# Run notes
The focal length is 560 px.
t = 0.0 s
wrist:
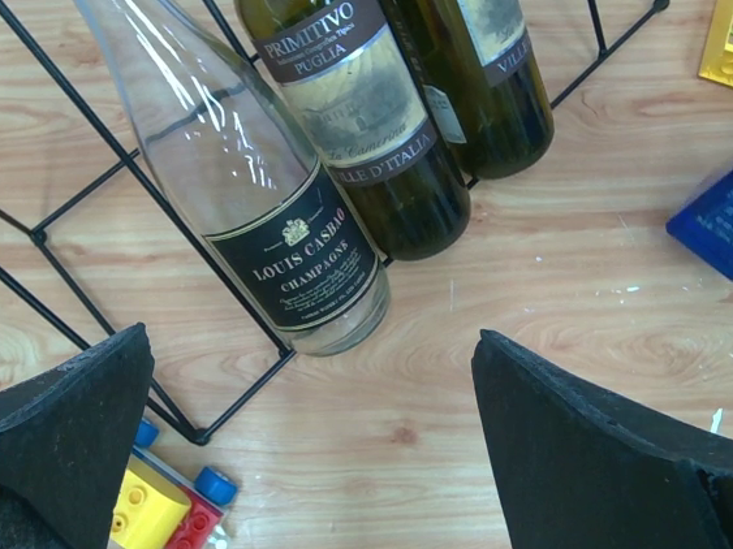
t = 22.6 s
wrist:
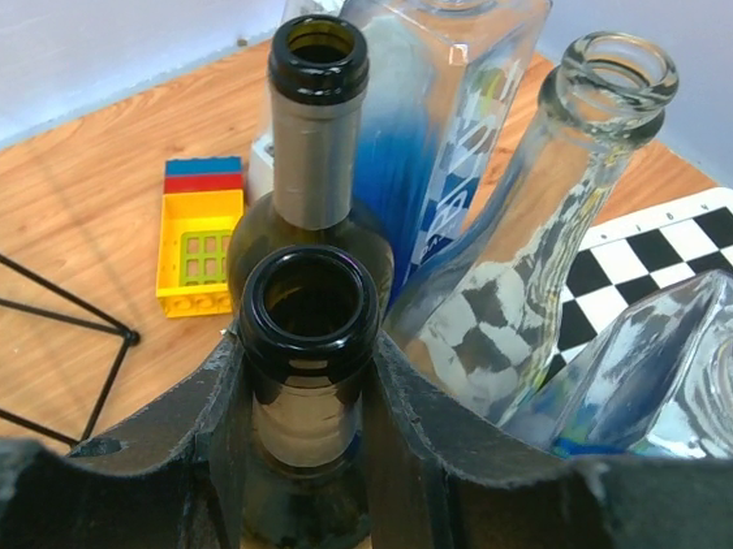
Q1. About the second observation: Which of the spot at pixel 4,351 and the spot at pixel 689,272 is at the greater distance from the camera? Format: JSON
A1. {"answer": "spot at pixel 689,272"}

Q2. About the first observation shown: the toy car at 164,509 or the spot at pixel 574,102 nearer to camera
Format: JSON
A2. {"answer": "toy car at 164,509"}

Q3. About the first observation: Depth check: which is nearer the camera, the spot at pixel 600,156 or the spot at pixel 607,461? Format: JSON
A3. {"answer": "spot at pixel 607,461"}

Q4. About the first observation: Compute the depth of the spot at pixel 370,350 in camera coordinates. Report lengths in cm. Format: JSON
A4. {"answer_cm": 39.8}

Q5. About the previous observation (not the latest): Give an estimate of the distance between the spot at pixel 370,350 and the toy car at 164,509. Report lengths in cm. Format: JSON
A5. {"answer_cm": 17.1}

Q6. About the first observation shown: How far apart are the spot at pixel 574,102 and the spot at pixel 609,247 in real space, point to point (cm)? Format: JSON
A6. {"answer_cm": 12.3}

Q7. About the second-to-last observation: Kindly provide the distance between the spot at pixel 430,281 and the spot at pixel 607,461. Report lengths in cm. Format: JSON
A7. {"answer_cm": 33.0}

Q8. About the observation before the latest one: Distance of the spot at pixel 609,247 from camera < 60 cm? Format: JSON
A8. {"answer": true}

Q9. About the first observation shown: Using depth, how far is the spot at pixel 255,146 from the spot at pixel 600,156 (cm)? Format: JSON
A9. {"answer_cm": 29.6}

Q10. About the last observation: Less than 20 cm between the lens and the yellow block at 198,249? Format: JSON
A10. {"answer": false}

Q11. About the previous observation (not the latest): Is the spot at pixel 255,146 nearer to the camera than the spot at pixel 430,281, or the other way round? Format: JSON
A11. {"answer": "spot at pixel 255,146"}

